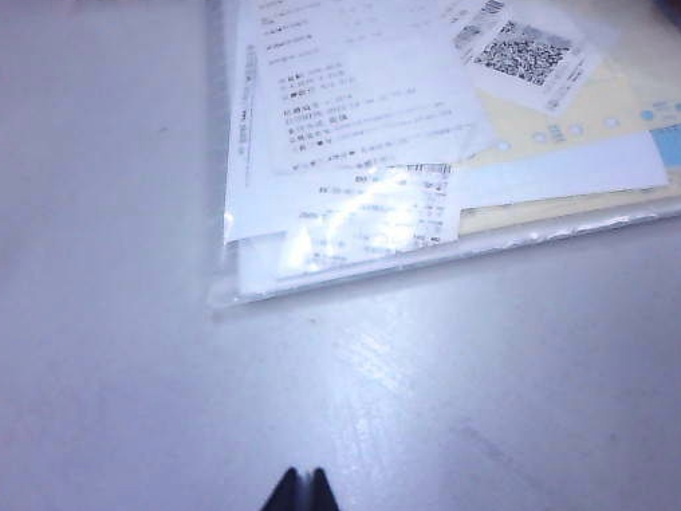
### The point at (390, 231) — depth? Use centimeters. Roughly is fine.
It's about 20 cm away.

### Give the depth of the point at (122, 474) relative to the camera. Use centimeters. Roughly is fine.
Approximately 17 cm.

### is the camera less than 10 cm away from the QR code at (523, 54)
No

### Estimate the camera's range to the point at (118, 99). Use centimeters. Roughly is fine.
I'd estimate 26 cm.

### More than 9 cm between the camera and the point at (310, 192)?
Yes

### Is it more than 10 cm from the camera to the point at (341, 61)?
Yes

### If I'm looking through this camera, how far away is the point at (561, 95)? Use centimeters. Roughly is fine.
Estimated at 22 cm.

